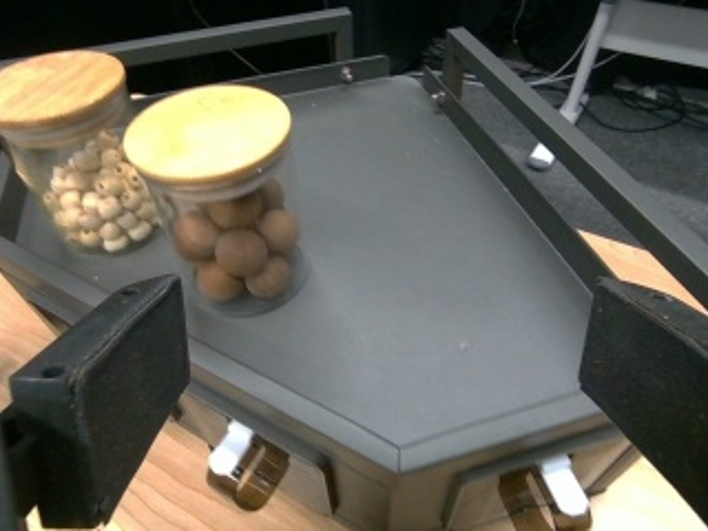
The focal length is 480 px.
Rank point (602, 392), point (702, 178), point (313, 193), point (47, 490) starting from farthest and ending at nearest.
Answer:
1. point (702, 178)
2. point (313, 193)
3. point (602, 392)
4. point (47, 490)

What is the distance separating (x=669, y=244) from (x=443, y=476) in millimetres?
119

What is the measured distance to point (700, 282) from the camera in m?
0.17

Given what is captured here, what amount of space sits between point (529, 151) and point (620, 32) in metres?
0.45

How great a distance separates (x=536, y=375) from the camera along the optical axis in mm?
204

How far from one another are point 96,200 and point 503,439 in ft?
0.69

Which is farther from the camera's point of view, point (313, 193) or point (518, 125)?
point (518, 125)

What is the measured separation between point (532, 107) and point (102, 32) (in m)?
1.21

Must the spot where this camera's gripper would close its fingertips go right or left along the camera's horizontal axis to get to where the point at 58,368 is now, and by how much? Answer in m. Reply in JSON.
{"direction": "left", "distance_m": 0.045}

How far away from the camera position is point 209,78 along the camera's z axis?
59.36 inches

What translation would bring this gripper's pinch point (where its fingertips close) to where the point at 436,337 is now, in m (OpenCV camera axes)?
(0.031, 0.026, 0.105)

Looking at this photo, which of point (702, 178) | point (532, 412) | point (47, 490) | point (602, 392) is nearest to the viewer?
point (47, 490)

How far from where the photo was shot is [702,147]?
1571 mm

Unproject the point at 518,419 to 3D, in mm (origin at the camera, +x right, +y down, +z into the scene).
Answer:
(58, 55, 172)

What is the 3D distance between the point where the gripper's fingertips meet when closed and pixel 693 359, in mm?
61

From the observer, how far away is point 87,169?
217 mm

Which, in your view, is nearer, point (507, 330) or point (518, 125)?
point (507, 330)

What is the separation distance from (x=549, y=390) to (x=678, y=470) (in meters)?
0.13

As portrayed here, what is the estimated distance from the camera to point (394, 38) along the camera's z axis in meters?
1.64

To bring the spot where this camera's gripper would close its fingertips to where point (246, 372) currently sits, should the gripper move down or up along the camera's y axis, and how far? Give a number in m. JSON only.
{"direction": "down", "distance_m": 0.035}

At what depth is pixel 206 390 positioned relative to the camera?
0.679 feet

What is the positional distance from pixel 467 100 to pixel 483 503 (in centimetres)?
176.2

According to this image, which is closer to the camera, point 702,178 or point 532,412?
point 532,412

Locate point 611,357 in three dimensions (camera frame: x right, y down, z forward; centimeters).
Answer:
(4.7, 1.7, 8.8)

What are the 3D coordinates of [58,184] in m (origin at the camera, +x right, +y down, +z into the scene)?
(-0.137, -0.037, 0.219)

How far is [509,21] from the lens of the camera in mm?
1757

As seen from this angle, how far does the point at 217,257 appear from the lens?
20.2cm
